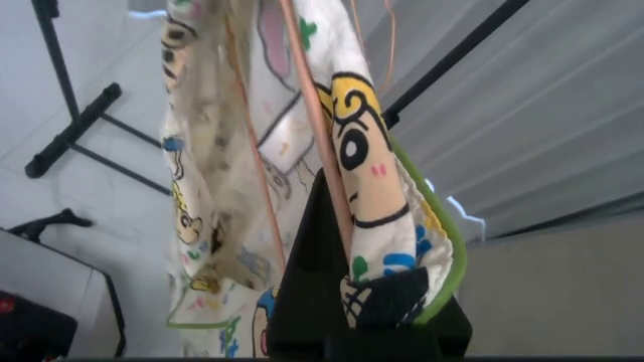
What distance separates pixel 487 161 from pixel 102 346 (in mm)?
1419

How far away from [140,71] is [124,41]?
0.464 feet

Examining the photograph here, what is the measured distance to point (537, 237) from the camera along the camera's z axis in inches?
54.45

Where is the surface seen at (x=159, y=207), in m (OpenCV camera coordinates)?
(-0.518, 0.095, 1.083)

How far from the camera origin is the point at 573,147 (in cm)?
116.3

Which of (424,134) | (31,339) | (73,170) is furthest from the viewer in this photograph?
(424,134)

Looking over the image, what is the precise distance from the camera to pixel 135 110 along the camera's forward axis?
1.17m

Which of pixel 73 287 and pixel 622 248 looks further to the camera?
pixel 622 248

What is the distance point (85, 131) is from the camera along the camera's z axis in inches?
41.84

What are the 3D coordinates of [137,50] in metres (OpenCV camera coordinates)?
(-0.690, -0.496, 1.259)

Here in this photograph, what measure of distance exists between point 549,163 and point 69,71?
1785mm

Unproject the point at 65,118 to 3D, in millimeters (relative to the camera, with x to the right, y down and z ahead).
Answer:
(-810, -197, 1054)

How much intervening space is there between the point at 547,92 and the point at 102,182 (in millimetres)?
1461

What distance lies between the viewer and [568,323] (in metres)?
1.11

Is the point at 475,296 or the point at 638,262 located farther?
the point at 475,296

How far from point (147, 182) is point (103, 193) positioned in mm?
130

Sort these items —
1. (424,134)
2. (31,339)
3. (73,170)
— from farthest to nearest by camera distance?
(424,134) > (73,170) > (31,339)

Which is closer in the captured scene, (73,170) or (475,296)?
(73,170)

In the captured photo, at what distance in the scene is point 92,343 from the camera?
681mm

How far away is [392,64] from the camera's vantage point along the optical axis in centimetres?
116.1

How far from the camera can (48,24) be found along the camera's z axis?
28.00 inches

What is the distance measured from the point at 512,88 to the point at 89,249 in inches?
56.06

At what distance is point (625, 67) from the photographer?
916 millimetres
